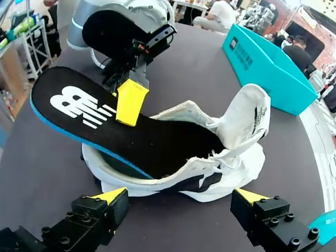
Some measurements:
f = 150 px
does the spot at pixel (65, 121) sit further than 5.5 centimetres away from the lens
Answer yes or no.
Answer:
Yes
does the insole at (110, 123) sit closer to the lens than the shoe at (226, 168) does
Answer yes or no.
Answer:
Yes
Work out how far the spot at pixel (167, 233) is from the camera's viewpoint. A rough figure will do. Spell it out.
Answer:
Seventeen centimetres
From where this photo was taken, how far away is the spot at pixel (298, 117)? A rough figure will do. Spell it out.
Answer:
Forty-two centimetres
